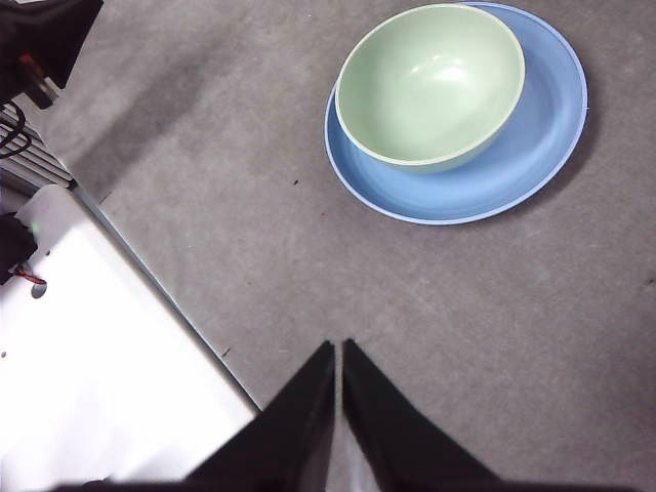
distance from camera to pixel x=125, y=341? Round it. Tell me briefly. -> Pixel x=125, y=341 sits about 41 cm away.
Given pixel x=303, y=444 and pixel x=244, y=300, return the one closer to the camera. Tell me briefly. -> pixel x=303, y=444
From where this photo was taken, how far away is pixel x=125, y=140? Round it. Tell me briefly. -> Approximately 50 cm.
